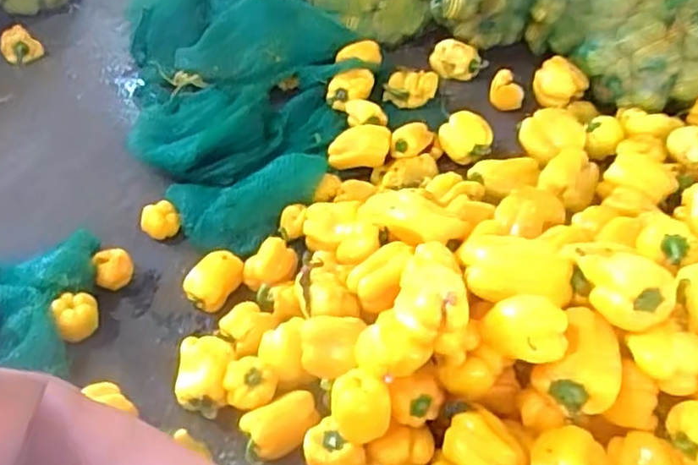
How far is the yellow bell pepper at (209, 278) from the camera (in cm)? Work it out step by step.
Edges: (235, 255), (193, 304)
Actual size ≈ 9.8 cm
Size in the image = √((235 − 193)² + (304 − 255)²) = 65 px
Focal length ≈ 670 px
Distance from the camera = focal length × actual size / size in the image = 670 × 9.8 / 65 = 101.0 cm
